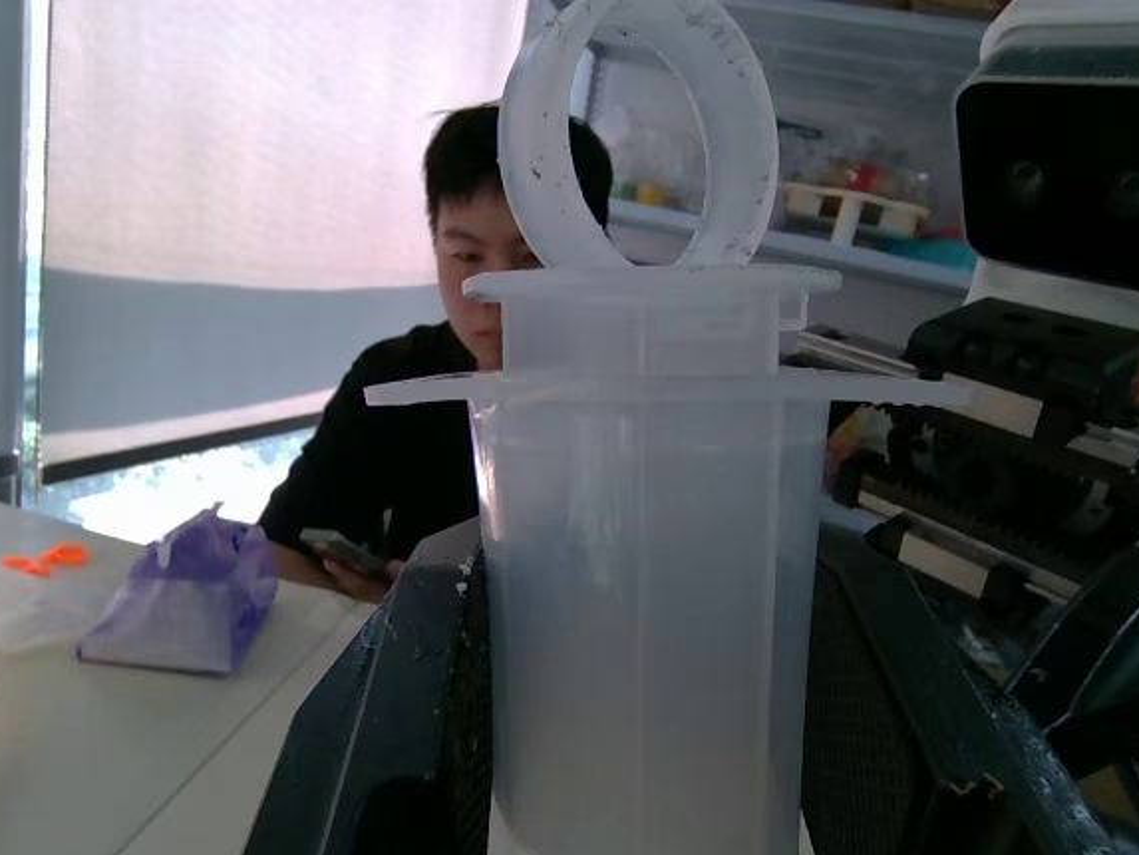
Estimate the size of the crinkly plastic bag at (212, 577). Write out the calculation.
Actual size ≈ 12.9 cm
Edges: (150, 667), (249, 525)
Size in the image = √((249 - 150)² + (667 - 525)²) = 173 px
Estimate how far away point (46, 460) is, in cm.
101.4
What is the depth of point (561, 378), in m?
0.073
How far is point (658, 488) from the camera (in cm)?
7.3
